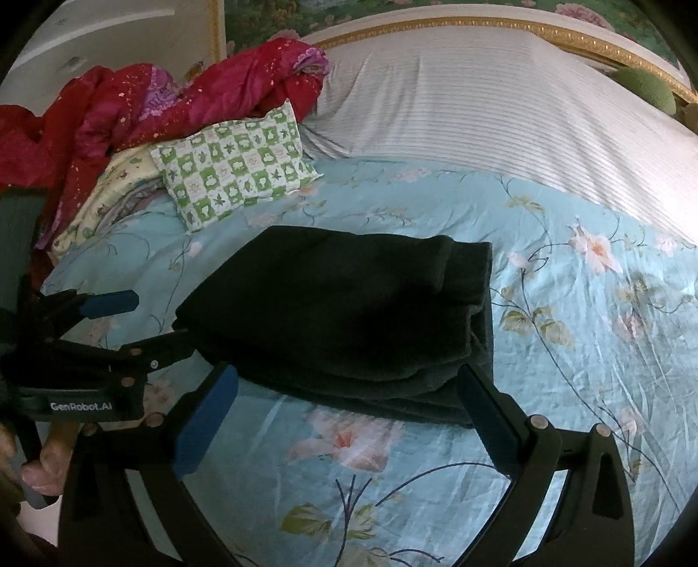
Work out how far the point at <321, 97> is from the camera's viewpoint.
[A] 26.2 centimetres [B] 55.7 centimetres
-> [B] 55.7 centimetres
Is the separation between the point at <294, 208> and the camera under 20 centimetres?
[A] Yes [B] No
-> [B] No
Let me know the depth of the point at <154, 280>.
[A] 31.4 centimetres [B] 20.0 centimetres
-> [A] 31.4 centimetres
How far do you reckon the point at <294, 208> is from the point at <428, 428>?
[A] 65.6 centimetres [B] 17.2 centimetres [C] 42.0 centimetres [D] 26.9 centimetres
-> [C] 42.0 centimetres
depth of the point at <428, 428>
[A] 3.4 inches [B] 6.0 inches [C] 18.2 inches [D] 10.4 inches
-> [B] 6.0 inches
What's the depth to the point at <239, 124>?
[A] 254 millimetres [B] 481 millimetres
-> [B] 481 millimetres
